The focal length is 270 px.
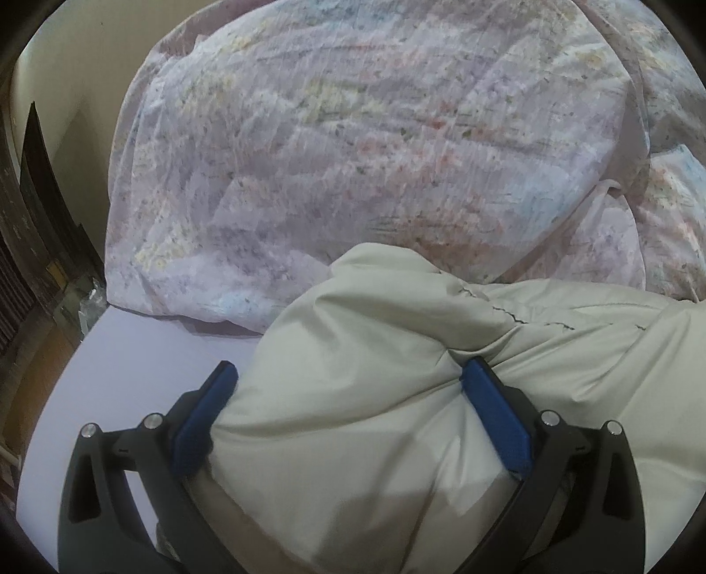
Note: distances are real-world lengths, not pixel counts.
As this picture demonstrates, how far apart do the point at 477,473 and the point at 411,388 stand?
1.66 inches

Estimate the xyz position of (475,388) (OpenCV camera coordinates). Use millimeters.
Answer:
(50, 41, 97)

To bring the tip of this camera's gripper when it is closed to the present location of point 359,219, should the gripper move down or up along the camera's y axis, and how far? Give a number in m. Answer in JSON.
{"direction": "up", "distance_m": 0.070}

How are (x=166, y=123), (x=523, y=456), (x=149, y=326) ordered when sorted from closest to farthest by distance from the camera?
(x=523, y=456), (x=166, y=123), (x=149, y=326)

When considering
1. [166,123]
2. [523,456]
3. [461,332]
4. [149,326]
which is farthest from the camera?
[149,326]

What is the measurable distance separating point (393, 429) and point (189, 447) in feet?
0.231

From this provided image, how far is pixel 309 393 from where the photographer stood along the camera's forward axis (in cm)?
8.7

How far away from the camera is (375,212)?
13.4cm

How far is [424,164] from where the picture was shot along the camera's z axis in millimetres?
120

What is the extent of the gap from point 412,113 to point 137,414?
27.6 centimetres

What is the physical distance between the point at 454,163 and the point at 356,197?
0.053 meters

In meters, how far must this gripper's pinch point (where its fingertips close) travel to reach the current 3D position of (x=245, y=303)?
0.098

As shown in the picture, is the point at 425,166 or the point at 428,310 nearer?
the point at 428,310

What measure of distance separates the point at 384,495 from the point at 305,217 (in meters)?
0.138

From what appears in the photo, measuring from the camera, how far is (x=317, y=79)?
114 millimetres

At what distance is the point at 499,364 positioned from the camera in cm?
10.6

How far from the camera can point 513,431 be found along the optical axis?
0.066 meters

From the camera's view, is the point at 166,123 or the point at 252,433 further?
the point at 166,123

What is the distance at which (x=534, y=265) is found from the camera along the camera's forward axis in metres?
0.123

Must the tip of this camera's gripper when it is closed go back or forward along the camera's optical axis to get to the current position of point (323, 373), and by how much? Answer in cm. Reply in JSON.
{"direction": "back", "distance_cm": 3.9}

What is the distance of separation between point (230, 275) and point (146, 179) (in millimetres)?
134

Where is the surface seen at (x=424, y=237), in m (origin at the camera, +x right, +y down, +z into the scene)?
(0.036, -0.025, 0.131)

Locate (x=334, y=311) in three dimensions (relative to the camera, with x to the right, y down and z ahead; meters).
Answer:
(-0.006, 0.009, 0.100)

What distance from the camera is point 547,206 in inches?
4.22

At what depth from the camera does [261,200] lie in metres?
0.152

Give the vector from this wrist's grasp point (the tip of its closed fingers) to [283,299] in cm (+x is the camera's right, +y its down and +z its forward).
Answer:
(-4.6, -2.7, 5.0)

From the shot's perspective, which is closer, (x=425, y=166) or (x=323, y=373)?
(x=323, y=373)
